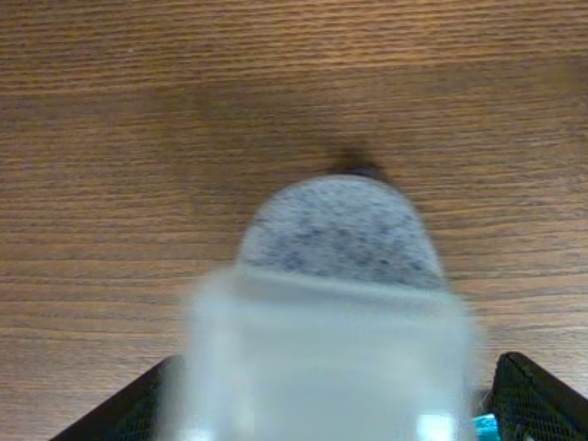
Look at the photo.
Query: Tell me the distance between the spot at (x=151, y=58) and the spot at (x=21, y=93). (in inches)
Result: roughly 2.3 inches
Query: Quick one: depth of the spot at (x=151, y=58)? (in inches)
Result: Somewhere near 7.7 inches.
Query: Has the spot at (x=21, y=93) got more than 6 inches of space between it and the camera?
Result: Yes.
